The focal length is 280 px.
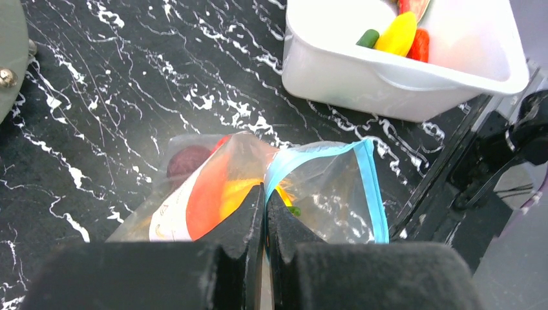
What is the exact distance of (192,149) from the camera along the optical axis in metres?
0.38

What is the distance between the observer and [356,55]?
0.31m

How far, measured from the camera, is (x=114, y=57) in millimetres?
402

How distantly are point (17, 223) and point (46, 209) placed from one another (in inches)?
1.15

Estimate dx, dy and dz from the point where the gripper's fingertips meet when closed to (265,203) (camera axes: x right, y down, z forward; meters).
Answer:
(0.001, 0.001, -0.029)

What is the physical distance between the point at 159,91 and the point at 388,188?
0.37 metres

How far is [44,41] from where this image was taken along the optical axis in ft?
1.27

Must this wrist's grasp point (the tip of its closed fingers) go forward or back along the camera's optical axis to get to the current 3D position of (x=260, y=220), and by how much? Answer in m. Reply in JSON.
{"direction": "back", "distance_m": 0.054}

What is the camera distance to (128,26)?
1.393 ft

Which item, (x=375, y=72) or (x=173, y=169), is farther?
(x=173, y=169)

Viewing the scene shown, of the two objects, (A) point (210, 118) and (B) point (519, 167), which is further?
(B) point (519, 167)

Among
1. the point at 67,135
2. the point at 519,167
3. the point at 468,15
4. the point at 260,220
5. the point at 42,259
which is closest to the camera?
the point at 260,220

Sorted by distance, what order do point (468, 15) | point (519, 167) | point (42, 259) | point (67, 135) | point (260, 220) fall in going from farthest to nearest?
1. point (519, 167)
2. point (468, 15)
3. point (67, 135)
4. point (42, 259)
5. point (260, 220)

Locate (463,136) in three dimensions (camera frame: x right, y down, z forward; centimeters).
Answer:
(34.2, -3.7, 48.8)

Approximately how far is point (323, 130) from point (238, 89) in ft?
0.47

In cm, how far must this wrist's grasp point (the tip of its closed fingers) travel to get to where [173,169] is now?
24.8

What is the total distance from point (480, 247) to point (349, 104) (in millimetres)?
292

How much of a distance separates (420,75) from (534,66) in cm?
46.3

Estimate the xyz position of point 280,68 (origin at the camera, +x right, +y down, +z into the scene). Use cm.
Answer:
(1.8, -14.5, 45.4)

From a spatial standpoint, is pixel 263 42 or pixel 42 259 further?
pixel 263 42

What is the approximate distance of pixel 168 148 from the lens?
0.37 meters

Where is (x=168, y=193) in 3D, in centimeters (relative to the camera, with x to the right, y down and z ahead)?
(-12.7, 4.5, 35.4)

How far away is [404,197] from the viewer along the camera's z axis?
421 mm

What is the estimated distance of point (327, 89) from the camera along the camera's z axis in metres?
0.39

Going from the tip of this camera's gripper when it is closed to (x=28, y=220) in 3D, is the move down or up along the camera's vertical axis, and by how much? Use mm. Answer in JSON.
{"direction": "down", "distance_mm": 52}

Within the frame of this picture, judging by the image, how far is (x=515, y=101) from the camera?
541 mm

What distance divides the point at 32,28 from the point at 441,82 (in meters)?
0.56
